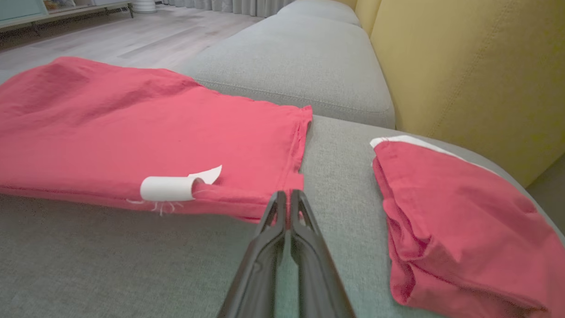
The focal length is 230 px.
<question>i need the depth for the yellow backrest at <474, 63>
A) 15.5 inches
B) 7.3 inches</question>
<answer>A</answer>
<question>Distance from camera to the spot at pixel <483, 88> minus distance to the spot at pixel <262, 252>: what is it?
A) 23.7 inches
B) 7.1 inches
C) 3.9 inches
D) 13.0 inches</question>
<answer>D</answer>
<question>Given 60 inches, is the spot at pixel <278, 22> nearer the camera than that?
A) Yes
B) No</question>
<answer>A</answer>
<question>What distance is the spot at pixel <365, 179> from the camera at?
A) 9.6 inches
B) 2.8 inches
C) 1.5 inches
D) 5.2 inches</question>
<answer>A</answer>
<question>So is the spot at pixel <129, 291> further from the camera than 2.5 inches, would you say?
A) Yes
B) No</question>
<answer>A</answer>
